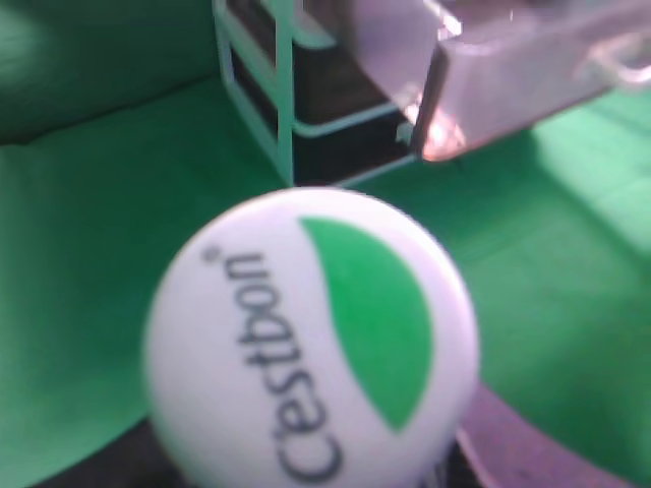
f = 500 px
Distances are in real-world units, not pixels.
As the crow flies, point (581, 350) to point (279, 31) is 0.381 meters.
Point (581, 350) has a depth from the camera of 0.449 meters.
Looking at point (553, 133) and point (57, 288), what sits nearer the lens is point (57, 288).
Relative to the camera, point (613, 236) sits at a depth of 0.530 meters.
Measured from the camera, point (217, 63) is 0.637 meters away.
